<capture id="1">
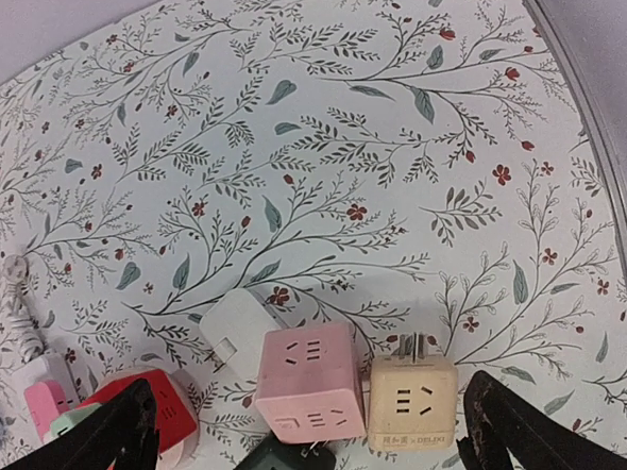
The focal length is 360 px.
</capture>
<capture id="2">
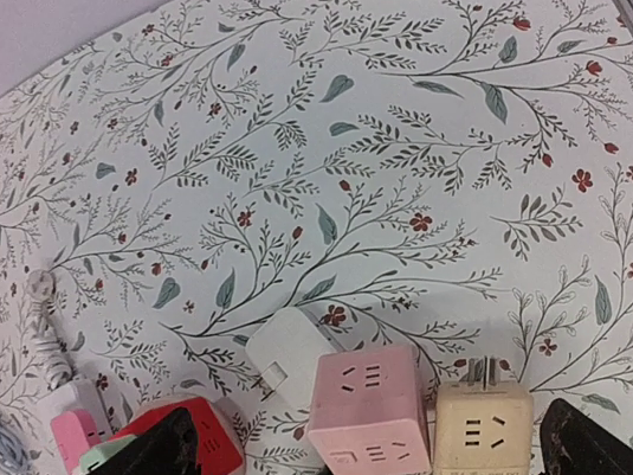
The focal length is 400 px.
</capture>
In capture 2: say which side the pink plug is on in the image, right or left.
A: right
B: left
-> B
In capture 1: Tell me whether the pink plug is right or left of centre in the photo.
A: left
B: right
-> A
